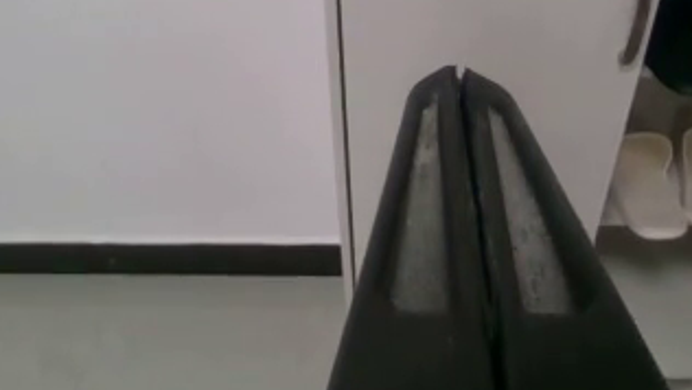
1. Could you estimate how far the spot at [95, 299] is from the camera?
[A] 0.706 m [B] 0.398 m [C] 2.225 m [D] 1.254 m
D
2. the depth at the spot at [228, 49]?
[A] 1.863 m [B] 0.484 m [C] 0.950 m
C
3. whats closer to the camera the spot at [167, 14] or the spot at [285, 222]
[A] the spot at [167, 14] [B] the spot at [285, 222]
A
